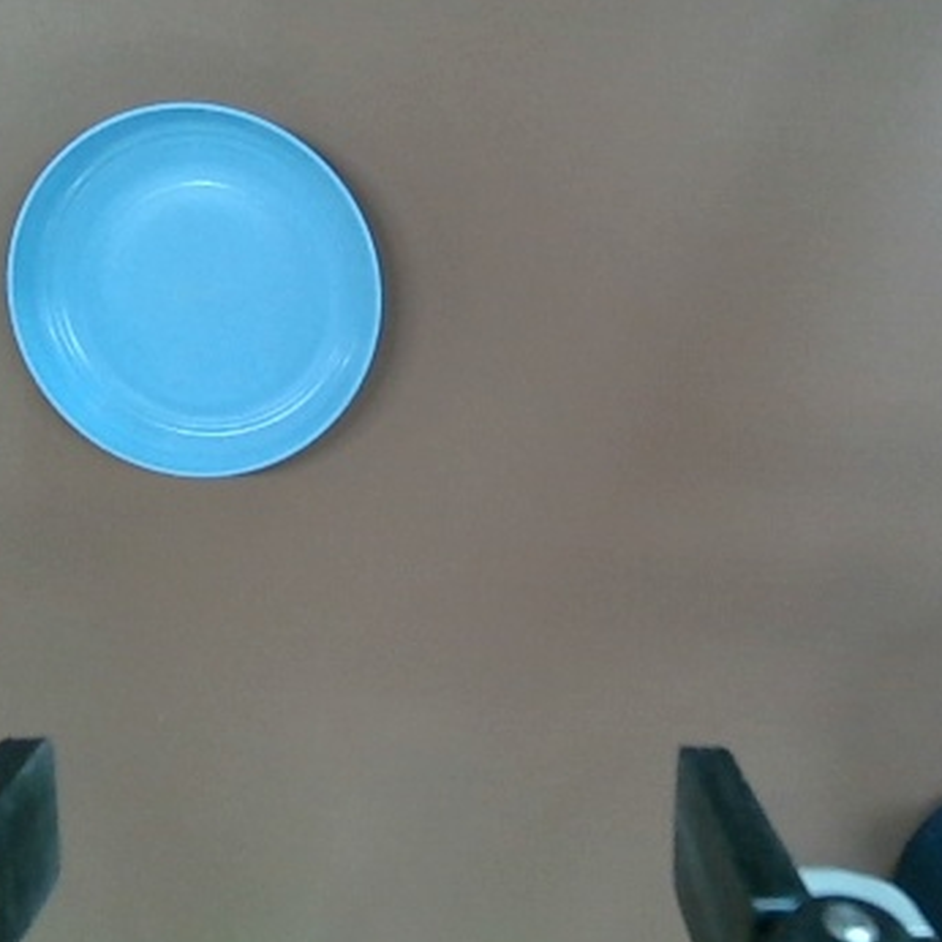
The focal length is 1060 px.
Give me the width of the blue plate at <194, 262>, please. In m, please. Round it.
Best guess: 0.20m.

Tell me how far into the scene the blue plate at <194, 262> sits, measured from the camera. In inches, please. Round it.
It's 23in away.

